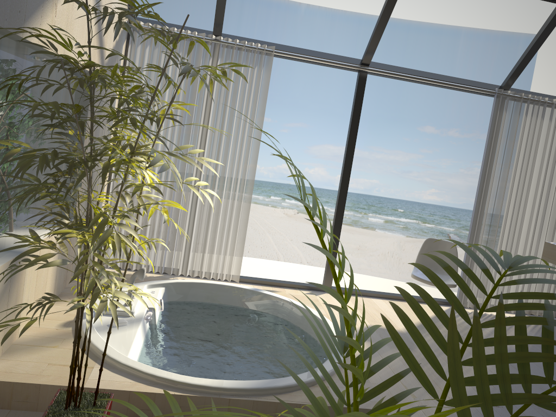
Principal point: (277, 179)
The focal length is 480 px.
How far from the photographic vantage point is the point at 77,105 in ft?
4.50

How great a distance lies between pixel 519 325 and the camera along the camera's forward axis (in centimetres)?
76

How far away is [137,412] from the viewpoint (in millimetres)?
744

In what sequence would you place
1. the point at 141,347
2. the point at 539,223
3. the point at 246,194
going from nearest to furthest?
the point at 141,347 → the point at 246,194 → the point at 539,223

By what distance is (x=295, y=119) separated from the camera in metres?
14.6

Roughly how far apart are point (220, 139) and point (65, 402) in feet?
8.74

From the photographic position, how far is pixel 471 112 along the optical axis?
14.3 m

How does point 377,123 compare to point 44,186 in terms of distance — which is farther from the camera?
point 377,123

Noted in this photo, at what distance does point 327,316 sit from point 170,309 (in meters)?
1.12

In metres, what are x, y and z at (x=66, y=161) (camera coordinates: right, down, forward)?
(-0.65, -0.06, 1.47)

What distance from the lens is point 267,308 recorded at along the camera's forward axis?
364 centimetres

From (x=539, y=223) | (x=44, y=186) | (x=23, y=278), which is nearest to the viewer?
(x=44, y=186)

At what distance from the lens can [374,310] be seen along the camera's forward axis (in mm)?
4166

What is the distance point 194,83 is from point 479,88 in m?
2.55

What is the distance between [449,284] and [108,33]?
3.22m

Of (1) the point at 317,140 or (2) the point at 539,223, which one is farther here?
(1) the point at 317,140

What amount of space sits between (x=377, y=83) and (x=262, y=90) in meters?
11.1

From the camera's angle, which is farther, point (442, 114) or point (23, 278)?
point (442, 114)

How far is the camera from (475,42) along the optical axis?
14.1 meters

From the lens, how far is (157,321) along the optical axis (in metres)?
3.16

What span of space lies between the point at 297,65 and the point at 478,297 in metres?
10.9

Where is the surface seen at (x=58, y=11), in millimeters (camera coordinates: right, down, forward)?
(-1062, -814, 2329)

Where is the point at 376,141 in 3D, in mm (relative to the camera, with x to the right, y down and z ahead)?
(3007, -1166, 14666)
